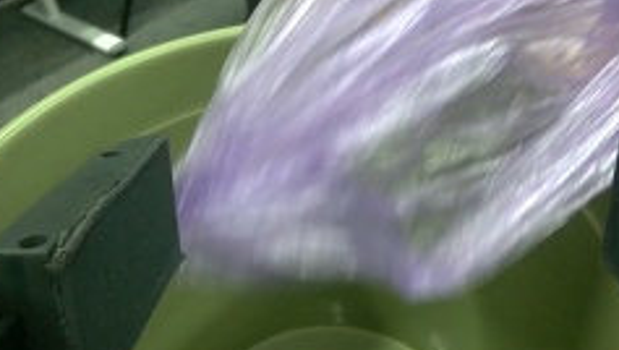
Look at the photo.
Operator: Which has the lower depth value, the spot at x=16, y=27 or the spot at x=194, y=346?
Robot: the spot at x=194, y=346
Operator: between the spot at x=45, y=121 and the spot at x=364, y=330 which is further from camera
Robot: the spot at x=364, y=330
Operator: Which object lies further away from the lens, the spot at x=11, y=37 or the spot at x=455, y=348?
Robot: the spot at x=11, y=37
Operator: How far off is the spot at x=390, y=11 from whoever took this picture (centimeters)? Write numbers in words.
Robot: thirteen centimetres
